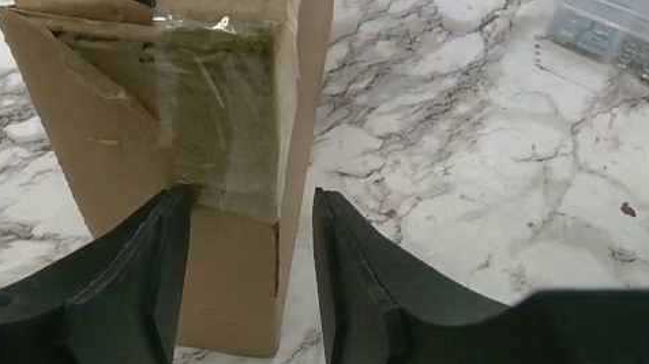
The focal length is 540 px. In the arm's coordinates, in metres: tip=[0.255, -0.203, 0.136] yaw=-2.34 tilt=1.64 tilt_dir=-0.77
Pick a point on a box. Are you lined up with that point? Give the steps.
Box: at (195, 89)
Going straight down, the gripper lands at: (250, 203)
Error right in the picture ≈ -0.012 m
Error up in the picture ≈ -0.001 m
Picture right, in the arm's axes = (cos(yaw), sin(yaw)) = (cos(-2.34), sin(-2.34)) = (-0.696, -0.718)
Picture up, in the arm's axes = (-sin(yaw), cos(yaw)) = (0.718, -0.696)
Move = error right · picture right + error up · picture up = -0.012 · (-0.696, -0.718) + (-0.001) · (0.718, -0.696) = (0.008, 0.009) m
Goal = tip + move = (0.255, -0.203) + (0.008, 0.009) = (0.263, -0.194) m
Distance to move = √(0.008² + 0.009²) = 0.012 m
Lined up (within 0.02 m)? 0.012 < 0.02, so yes
